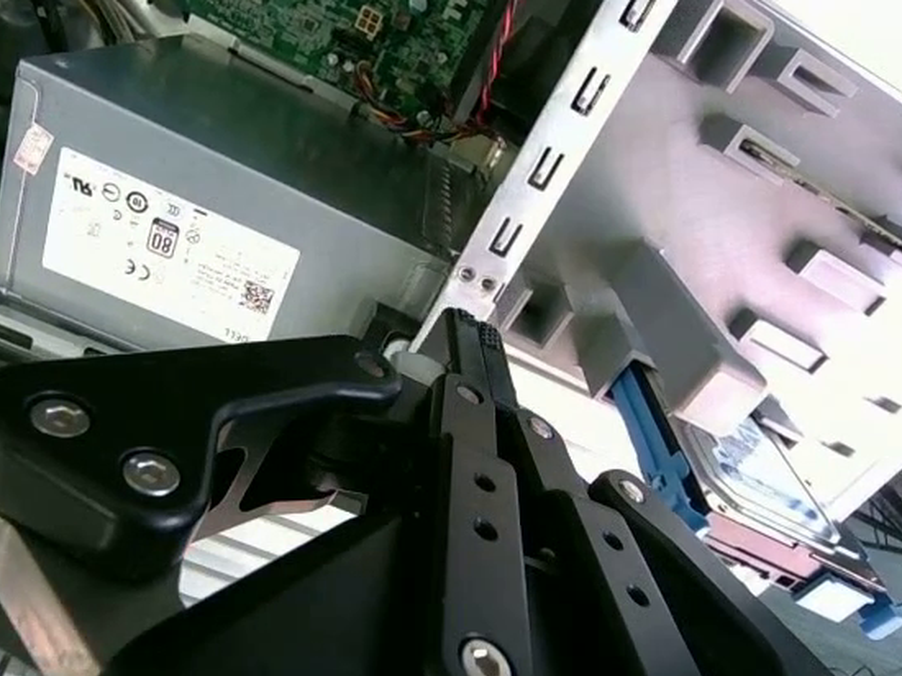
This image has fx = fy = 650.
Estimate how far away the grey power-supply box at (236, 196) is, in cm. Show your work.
Physical size ≈ 14.0 cm
Edges: (2, 184), (425, 206)
Size in pixels = √((425 - 2)² + (206 - 184)²) = 424 px
Distance = focal length · physical size / size in pixels = 650 · 14.0 / 424 = 21.5 cm
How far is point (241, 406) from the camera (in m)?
0.09
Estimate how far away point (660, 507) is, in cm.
11.5
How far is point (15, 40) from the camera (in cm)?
31.1
